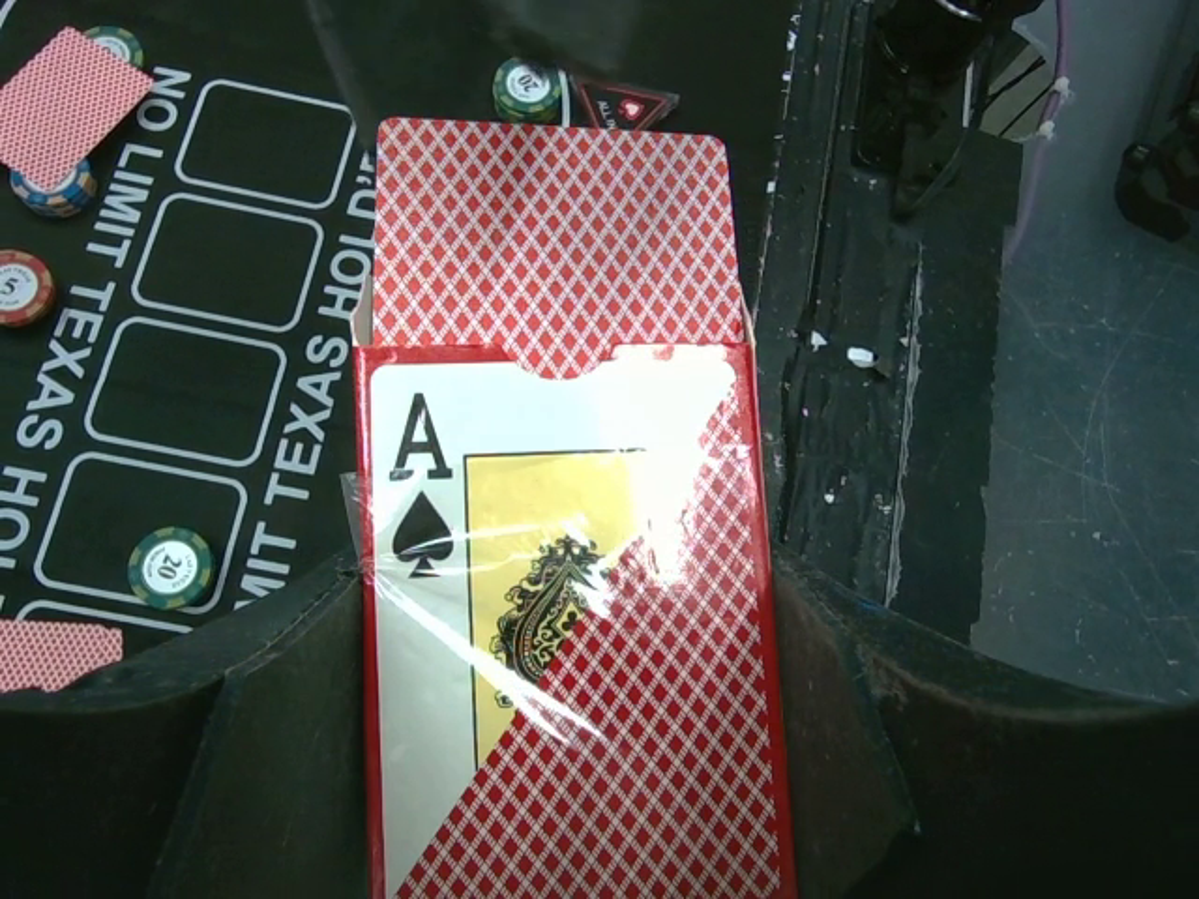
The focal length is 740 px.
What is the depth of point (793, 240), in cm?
46.2
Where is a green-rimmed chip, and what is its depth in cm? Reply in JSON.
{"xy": [173, 560], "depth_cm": 36.4}
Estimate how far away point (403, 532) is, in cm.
11.3
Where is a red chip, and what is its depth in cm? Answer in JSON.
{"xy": [34, 281], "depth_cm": 38.4}
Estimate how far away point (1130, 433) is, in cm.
45.4
